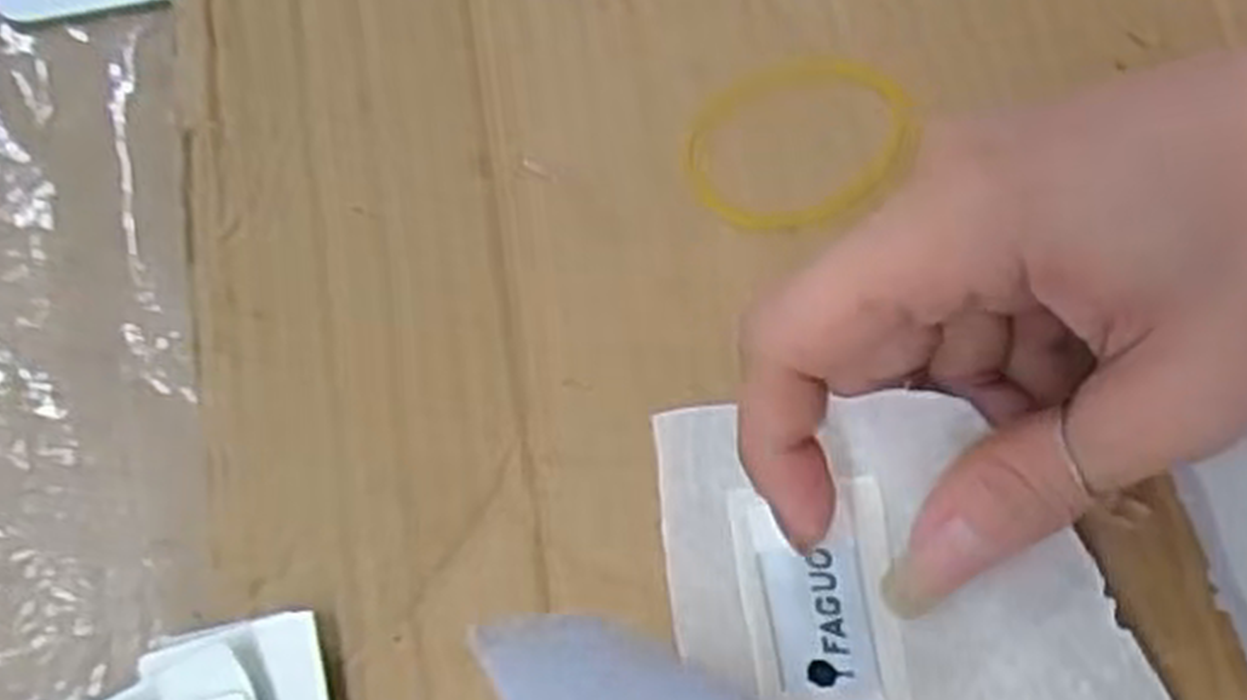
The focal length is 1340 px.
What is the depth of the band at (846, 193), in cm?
29.5
